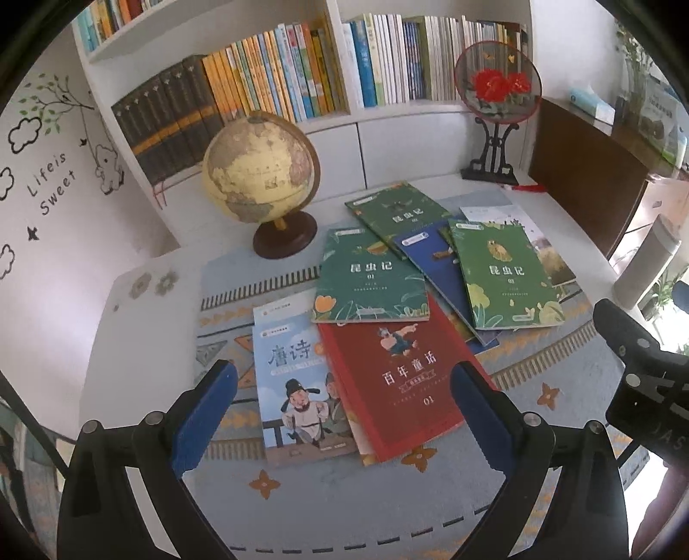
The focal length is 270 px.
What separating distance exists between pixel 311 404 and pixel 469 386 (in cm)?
26.7

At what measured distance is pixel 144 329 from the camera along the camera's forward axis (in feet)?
1.52

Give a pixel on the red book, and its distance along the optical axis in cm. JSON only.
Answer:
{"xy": [396, 379], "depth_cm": 31.5}

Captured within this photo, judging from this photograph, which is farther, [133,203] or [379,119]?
[133,203]

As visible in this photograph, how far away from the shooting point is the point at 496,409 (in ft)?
0.24

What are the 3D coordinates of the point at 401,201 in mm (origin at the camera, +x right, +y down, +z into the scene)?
(129, -186, 540)

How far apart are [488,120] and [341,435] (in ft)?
2.48

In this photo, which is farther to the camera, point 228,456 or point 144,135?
point 144,135

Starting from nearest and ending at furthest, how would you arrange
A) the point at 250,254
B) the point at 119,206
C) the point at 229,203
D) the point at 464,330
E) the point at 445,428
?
the point at 445,428, the point at 464,330, the point at 229,203, the point at 250,254, the point at 119,206

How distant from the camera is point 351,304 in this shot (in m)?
0.39

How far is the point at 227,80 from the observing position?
1.475 ft

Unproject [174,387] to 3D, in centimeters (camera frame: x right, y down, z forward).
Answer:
(-28.5, 17.0, 36.8)

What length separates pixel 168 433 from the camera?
0.200 feet

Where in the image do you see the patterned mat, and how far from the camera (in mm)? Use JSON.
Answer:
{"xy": [345, 508], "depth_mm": 234}

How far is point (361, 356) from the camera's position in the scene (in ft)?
1.12

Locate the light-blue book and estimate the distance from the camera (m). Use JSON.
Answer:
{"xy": [297, 388], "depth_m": 0.336}

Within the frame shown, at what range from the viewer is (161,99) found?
402mm

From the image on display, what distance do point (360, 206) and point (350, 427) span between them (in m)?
0.43

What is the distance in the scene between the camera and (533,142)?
57.1 cm

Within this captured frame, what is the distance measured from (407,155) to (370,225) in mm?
240
